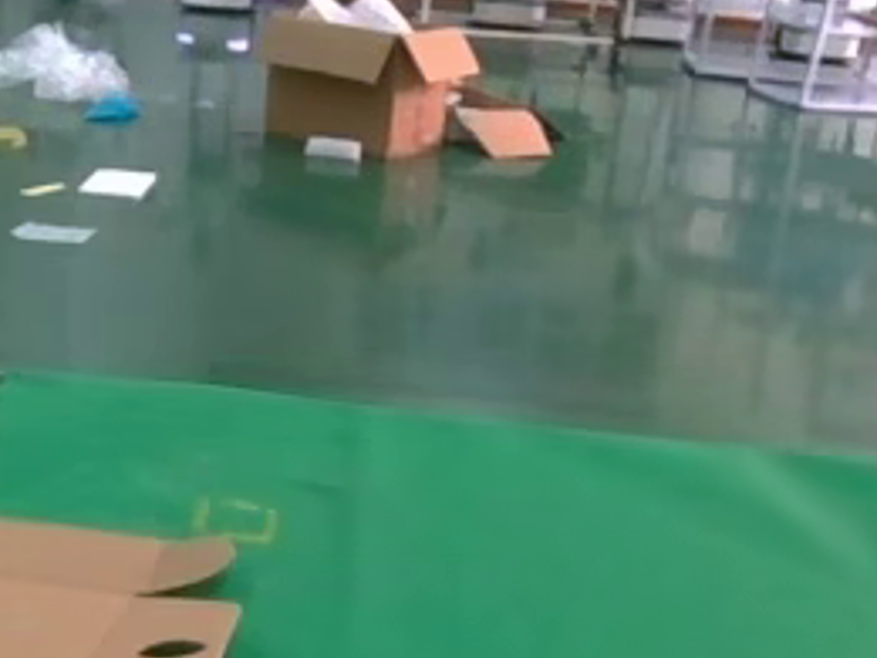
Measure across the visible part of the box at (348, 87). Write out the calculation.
Actual size ≈ 58.5 cm
Opposite edges: (268, 79), (445, 97)
Apparent size = √((445 - 268)² + (97 - 79)²) = 178 px
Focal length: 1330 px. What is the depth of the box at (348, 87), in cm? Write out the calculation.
Distance = focal length × actual size / apparent size = 1330 × 58.5 / 178 = 437.1 cm
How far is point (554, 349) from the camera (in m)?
3.015
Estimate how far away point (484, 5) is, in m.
5.944
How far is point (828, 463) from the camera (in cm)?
71.8
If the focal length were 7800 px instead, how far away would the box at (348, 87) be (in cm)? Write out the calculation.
Distance = focal length × actual size / apparent size = 7800 × 58.5 / 178 = 2563.5 cm
